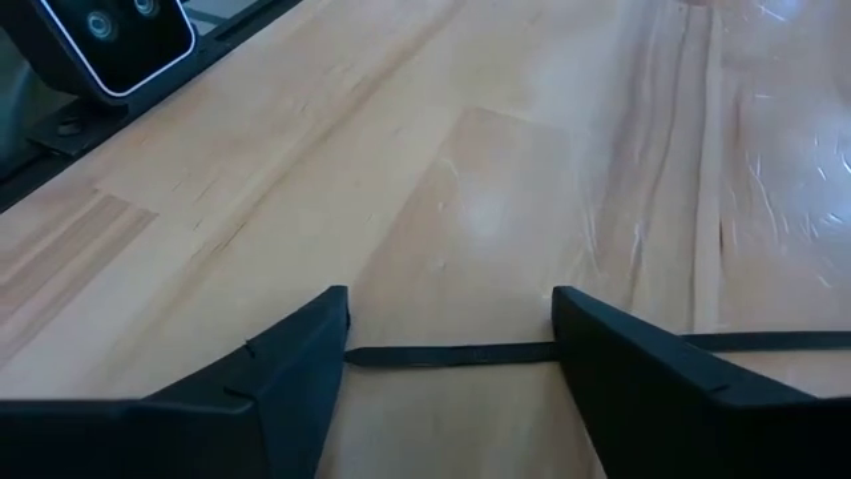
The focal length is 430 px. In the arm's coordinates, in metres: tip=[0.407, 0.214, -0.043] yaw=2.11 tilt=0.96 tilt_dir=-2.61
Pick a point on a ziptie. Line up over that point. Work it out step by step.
Ziptie: at (452, 355)
Spot straight below the gripper: (471, 311)
Gap right in the picture: about -0.006 m
Gap up in the picture: about -0.012 m
Picture right, in the arm's axes = (cos(yaw), sin(yaw)) = (cos(2.11), sin(2.11)) = (-0.513, 0.858)
Picture up, in the arm's axes = (-sin(yaw), cos(yaw)) = (-0.858, -0.513)
Move = gap right * picture right + gap up * picture up = -0.006 * (-0.513, 0.858) + (-0.012) * (-0.858, -0.513) = (0.013, 0.001) m
Target = tip + move = (0.407, 0.214) + (0.013, 0.001) = (0.420, 0.215) m
Length of the move = sqrt(0.013^2 + 0.001^2) = 0.013 m
Lined up already (within 0.02 m)? 0.013 < 0.02, so yes
